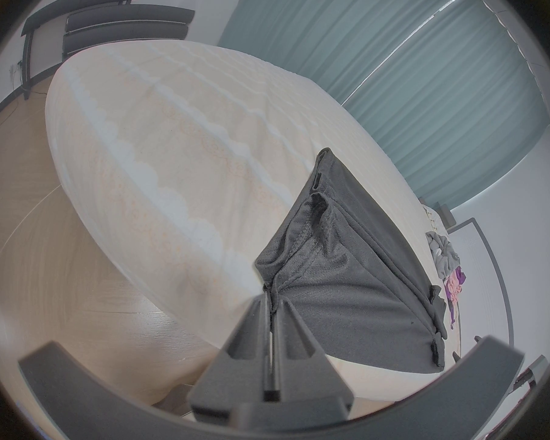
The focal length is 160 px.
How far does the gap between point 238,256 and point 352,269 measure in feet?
0.326

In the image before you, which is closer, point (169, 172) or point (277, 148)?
point (169, 172)

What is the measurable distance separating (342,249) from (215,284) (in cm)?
10.6

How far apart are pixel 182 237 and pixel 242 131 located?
12.0 cm

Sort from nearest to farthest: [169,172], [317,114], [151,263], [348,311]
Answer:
[151,263]
[169,172]
[348,311]
[317,114]

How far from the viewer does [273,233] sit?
0.374ft

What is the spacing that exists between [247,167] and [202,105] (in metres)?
0.093

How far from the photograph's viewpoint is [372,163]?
0.441m

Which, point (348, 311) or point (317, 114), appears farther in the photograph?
point (317, 114)

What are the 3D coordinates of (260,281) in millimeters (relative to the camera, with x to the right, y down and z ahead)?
(-9, 39, 95)

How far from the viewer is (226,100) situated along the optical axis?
0.532ft

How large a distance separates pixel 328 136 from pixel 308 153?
13.5 cm

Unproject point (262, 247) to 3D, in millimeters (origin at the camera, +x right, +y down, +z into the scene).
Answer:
(-8, 18, 105)

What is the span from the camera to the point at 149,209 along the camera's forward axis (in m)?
0.079

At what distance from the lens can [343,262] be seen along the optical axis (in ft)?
0.409

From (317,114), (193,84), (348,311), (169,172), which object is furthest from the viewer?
(317,114)

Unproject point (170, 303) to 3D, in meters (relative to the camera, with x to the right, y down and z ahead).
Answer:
(-0.057, 0.046, 0.071)

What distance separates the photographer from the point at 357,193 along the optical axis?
19.7cm

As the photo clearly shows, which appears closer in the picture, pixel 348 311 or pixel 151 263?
pixel 151 263

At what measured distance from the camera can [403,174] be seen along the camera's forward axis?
134.8cm

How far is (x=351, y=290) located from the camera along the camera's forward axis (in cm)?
12.6

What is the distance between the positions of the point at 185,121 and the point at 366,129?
1.678 m

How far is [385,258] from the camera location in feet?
0.569
